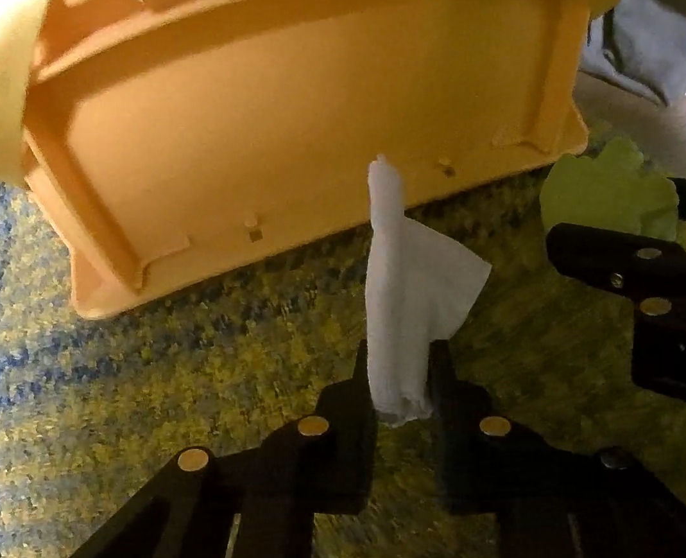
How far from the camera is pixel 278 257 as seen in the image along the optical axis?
0.173 meters

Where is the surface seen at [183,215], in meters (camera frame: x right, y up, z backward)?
(-0.066, 0.025, -0.151)

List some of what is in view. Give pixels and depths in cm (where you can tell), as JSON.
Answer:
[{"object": "white cloth", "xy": [408, 290]}, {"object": "orange basket", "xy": [305, 85], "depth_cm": 12.4}]

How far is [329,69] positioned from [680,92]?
34.9 centimetres

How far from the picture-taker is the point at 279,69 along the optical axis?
115mm

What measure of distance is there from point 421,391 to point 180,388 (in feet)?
0.311

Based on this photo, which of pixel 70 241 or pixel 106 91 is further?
pixel 70 241

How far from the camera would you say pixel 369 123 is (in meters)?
0.147

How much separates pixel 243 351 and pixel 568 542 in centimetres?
12.9

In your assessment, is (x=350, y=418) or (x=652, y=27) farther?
(x=652, y=27)

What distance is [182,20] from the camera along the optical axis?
0.293ft

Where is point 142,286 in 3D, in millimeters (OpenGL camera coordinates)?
(-88, -4, -156)

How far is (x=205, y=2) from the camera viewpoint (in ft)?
0.278

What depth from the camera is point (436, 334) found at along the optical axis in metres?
0.114

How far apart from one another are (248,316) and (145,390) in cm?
5.4

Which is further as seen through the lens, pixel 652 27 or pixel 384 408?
pixel 652 27

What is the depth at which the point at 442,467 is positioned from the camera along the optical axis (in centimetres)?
6.7

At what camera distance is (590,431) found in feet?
0.365
